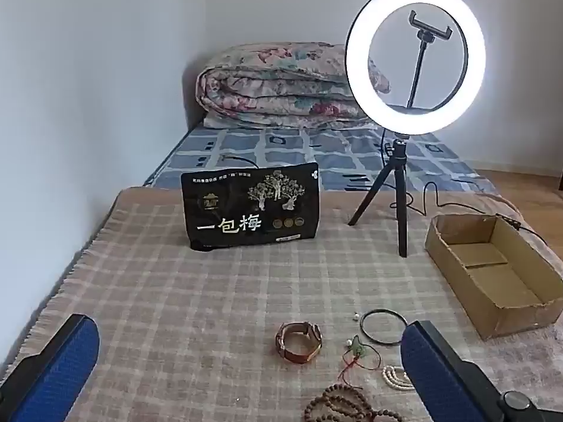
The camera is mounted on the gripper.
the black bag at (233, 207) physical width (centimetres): 13.8
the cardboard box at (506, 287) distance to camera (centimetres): 50.1
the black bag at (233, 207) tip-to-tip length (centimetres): 23.8
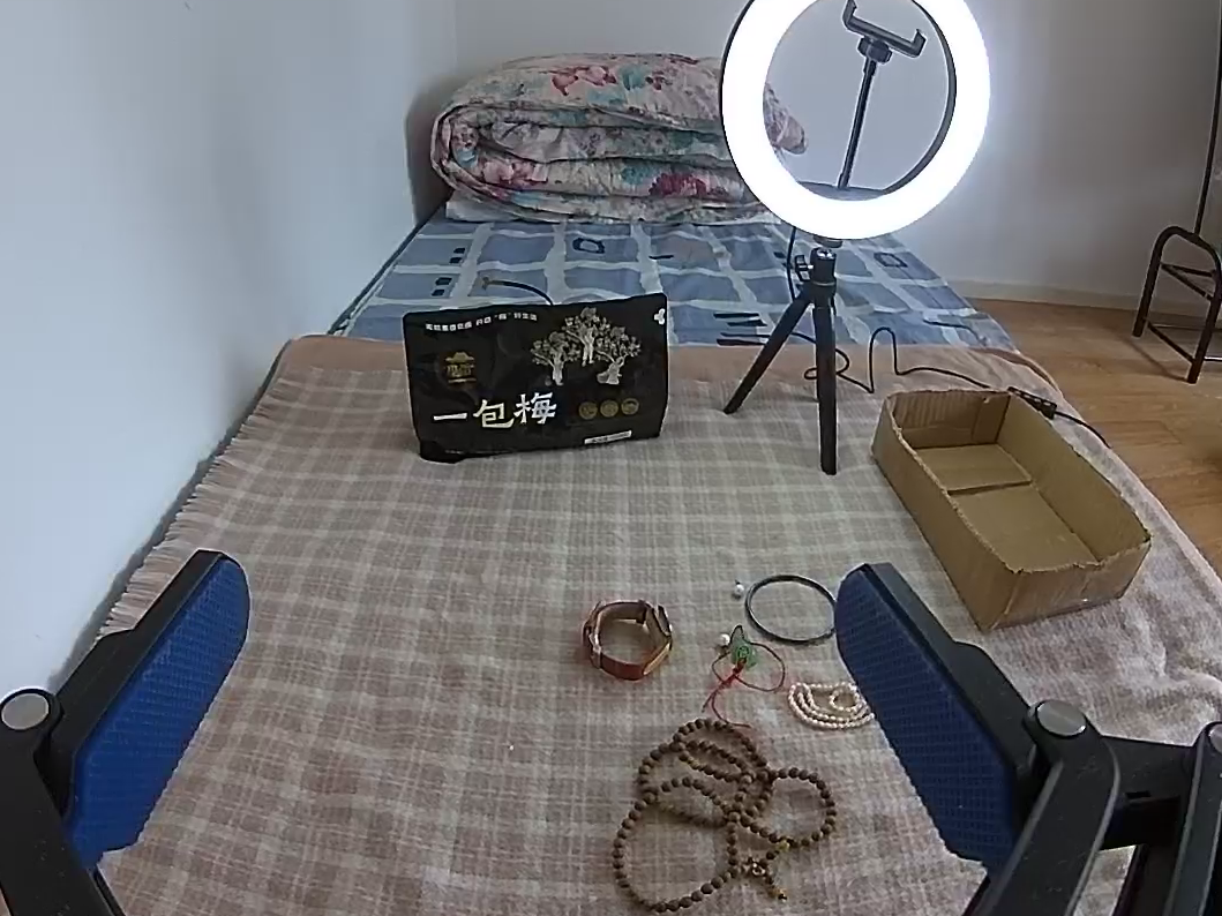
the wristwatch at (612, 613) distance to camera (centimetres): 46.7
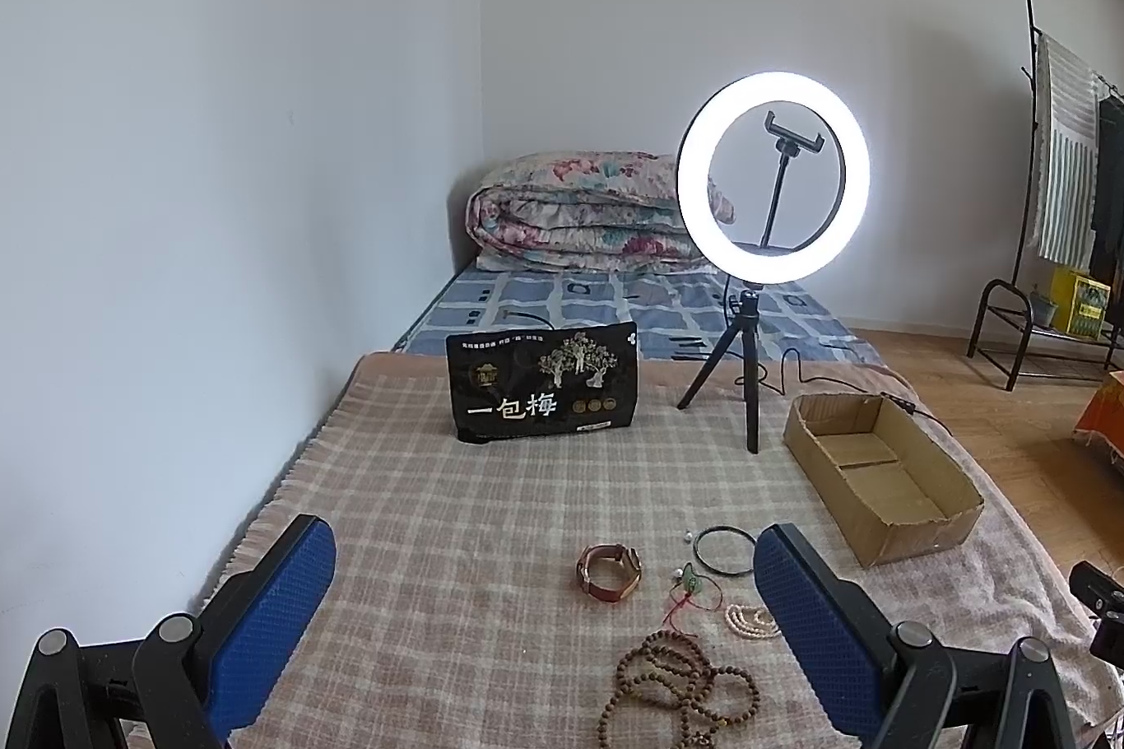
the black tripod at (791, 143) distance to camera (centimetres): 47.5
